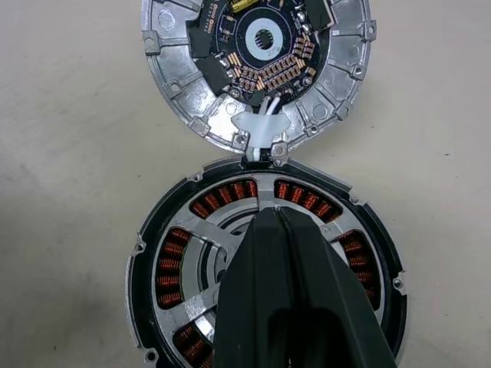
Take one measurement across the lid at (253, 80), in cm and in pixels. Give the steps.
Real size ≈ 8.3 cm
Edge pixels: (155, 80), (362, 80)
Size in the image = 362 - 155 = 207 px
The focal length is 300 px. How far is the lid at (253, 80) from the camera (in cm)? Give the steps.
Depth = focal length * real size / size in the image = 300 * 8.3 / 207 = 12.0 cm
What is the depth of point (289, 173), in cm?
12.1
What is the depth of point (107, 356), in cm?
10.6
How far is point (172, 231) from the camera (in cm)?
10.8
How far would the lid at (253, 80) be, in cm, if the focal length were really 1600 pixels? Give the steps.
Depth = focal length * real size / size in the image = 1600 * 8.3 / 207 = 64.2 cm
